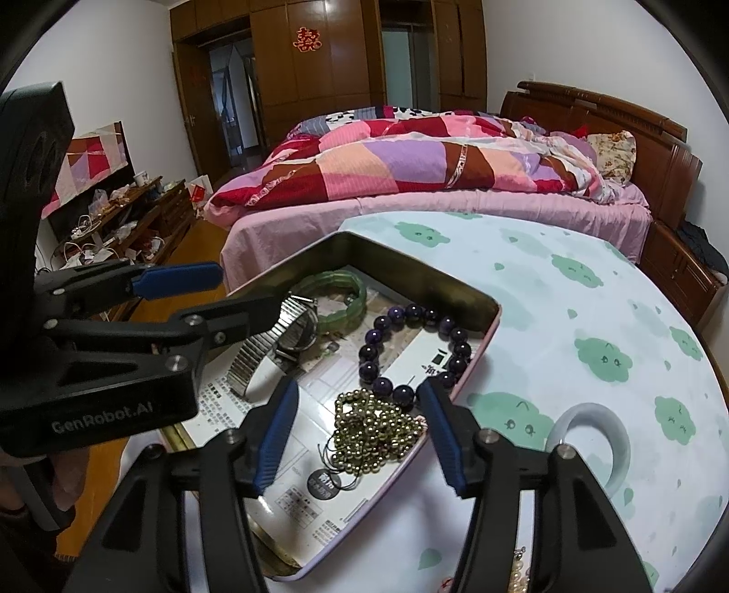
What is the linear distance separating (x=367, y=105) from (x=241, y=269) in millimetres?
2757

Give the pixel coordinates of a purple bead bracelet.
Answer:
(410,351)

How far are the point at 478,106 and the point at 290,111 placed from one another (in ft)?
7.206

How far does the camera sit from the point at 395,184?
29.66 inches

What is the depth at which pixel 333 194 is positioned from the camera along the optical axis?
0.748 meters

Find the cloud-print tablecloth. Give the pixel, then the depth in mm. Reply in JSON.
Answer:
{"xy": [592, 319], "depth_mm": 193}

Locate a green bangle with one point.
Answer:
(340,292)

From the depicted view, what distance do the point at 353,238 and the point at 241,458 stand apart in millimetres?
194

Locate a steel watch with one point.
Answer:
(283, 338)

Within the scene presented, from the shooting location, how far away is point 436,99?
92.99 inches

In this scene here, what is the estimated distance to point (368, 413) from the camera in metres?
0.153

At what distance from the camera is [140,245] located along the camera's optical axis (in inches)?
52.93

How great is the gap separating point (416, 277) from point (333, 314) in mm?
68

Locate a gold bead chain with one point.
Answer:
(376, 434)

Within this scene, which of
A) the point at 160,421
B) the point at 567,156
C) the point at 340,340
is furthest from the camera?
the point at 567,156

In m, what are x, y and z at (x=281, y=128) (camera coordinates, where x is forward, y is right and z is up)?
(2.578, -0.829, 2.048)

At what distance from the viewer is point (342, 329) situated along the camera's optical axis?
0.678 feet

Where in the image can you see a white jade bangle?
(592, 438)

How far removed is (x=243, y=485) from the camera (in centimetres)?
6.2

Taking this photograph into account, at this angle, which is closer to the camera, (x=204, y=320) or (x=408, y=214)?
(x=204, y=320)

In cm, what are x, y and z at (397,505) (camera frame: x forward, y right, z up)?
(12.2, 2.3, -10.4)

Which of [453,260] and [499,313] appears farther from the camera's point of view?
[453,260]

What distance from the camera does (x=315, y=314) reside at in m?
0.186
